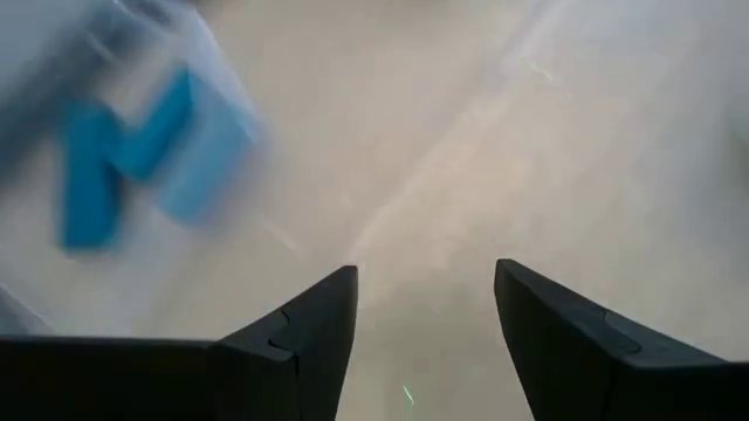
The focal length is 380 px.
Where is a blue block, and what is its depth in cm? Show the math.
Location: (89, 209)
Edge pixels: (64, 175), (119, 176)
Apparent span = √((119 - 64)² + (176 - 175)²) = 55 px
True span ≈ 3.1 cm
Depth = focal length × true span / apparent span = 380 × 3.1 / 55 = 21.4 cm
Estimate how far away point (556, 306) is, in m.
0.075
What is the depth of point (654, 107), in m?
0.215
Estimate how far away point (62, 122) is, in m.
0.248
